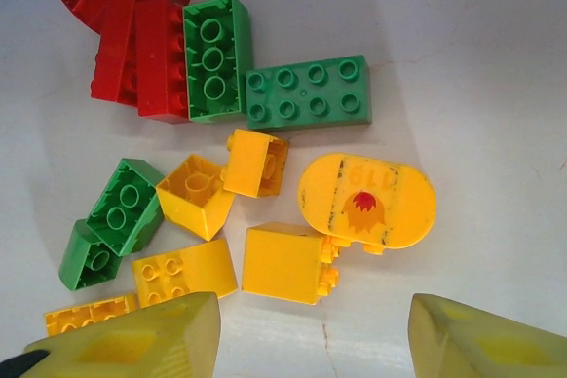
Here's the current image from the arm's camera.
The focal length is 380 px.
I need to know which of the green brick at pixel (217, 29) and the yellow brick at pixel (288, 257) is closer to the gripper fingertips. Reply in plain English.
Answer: In the comparison of the green brick at pixel (217, 29) and the yellow brick at pixel (288, 257), the gripper's nearest is the yellow brick.
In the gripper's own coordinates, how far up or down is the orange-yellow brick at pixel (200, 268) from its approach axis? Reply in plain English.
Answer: The up/down offset of the orange-yellow brick at pixel (200, 268) from the tool axis, in the end effector's frame, is 6.9 cm down.
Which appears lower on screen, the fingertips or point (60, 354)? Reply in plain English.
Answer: In the shot, point (60, 354) appears lower than the fingertips.
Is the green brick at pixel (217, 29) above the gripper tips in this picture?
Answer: Yes.
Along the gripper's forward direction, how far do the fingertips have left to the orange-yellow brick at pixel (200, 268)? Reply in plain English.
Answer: Measured along the approach axis, the fingertips are short of the orange-yellow brick at pixel (200, 268) by 9.6 cm.
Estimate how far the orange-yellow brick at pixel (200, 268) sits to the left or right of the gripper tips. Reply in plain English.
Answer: The lateral offset of the orange-yellow brick at pixel (200, 268) from the gripper fingertips is 6.3 cm left.
